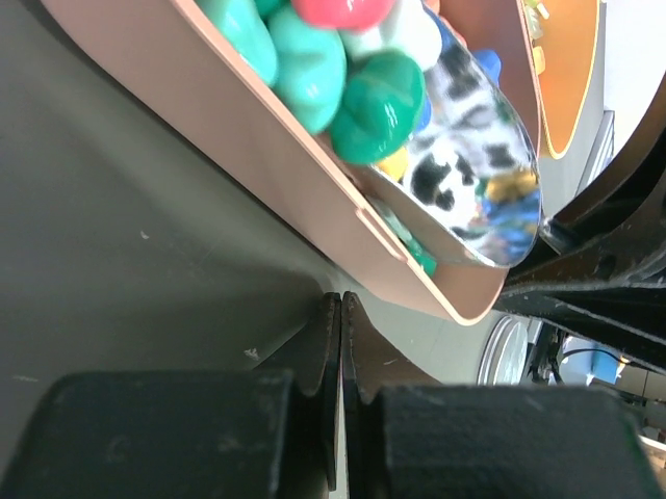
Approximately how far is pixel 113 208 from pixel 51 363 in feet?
0.115

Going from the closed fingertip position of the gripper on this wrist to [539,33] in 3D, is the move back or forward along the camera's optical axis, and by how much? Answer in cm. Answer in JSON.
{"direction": "forward", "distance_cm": 7.2}

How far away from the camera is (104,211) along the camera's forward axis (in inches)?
3.45

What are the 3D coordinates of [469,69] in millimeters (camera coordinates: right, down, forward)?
(39, -54, 120)

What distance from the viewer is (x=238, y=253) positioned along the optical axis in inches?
4.62

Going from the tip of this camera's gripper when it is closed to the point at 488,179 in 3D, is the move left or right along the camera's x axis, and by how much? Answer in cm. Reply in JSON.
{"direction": "right", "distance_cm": 4.7}

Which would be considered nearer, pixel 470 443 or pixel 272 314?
pixel 470 443

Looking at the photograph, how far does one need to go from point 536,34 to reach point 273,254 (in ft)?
0.655

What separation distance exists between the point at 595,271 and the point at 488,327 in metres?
0.191

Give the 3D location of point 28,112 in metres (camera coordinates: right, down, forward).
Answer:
(-0.058, -0.026, 0.075)

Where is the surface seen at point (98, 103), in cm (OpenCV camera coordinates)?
(-5.0, -3.0, 8.3)

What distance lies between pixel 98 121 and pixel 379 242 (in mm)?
67

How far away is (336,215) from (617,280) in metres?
0.085

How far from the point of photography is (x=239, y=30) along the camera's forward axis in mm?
77

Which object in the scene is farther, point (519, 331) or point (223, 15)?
point (519, 331)

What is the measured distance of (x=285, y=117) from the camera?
71 millimetres

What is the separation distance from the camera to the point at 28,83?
0.074 meters

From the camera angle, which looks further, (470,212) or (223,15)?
(470,212)

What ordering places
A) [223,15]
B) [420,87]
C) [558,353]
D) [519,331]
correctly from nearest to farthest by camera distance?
[223,15], [420,87], [519,331], [558,353]

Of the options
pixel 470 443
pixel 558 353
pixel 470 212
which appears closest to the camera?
pixel 470 443

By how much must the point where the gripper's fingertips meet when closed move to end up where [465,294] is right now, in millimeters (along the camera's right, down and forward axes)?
(48, -2, 8)

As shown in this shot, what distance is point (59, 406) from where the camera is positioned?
0.033 meters

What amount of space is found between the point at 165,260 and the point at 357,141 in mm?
56

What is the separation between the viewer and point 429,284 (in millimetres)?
113

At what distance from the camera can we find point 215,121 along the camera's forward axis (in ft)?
0.264

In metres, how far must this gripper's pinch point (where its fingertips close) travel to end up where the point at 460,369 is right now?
0.163

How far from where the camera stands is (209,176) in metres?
0.106
